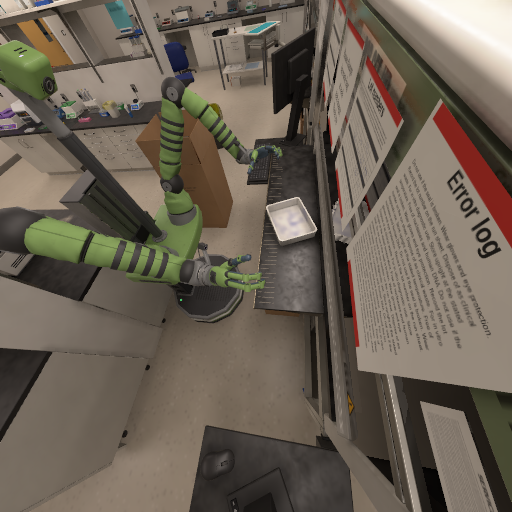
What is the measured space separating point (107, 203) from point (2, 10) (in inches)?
126.12

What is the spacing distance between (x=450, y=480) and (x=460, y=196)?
9.86 inches

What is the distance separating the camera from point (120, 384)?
1314 mm

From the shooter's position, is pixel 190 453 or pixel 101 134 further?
pixel 101 134

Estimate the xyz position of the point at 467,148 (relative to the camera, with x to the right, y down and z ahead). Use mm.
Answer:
(163, -83, 145)

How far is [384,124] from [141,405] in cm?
216.0

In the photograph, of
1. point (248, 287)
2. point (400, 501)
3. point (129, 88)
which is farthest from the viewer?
point (129, 88)

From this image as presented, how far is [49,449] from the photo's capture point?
0.92 meters

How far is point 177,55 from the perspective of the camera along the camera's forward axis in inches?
141.42

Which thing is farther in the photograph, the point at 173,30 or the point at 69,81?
the point at 173,30

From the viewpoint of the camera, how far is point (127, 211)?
3.194ft

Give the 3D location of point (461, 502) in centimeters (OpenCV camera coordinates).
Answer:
(17.3, 20.7, 15.8)

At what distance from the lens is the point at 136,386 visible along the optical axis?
145.9cm

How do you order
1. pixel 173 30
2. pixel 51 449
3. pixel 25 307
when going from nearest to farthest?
pixel 25 307 → pixel 51 449 → pixel 173 30

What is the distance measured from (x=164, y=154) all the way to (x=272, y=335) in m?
1.52

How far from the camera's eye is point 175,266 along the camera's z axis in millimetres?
544

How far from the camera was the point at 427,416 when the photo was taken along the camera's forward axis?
7.80 inches

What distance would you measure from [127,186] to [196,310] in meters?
2.70

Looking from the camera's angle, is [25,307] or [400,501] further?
[25,307]

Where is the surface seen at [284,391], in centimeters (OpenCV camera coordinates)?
(21.8, 103.4, 143.4)

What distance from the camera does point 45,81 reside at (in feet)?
1.62

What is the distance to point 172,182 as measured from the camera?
99.6 centimetres

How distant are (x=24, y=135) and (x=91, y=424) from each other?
4.16 meters
